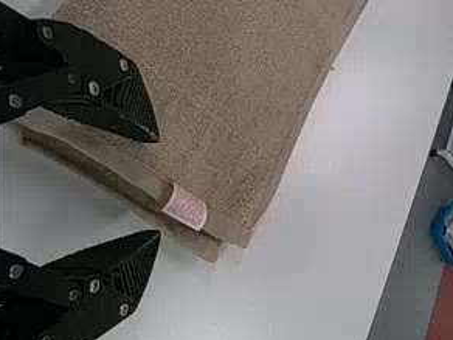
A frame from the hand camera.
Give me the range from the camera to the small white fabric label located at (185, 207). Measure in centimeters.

20.2

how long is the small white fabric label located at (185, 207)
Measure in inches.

1.0

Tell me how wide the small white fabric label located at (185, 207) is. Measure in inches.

0.7

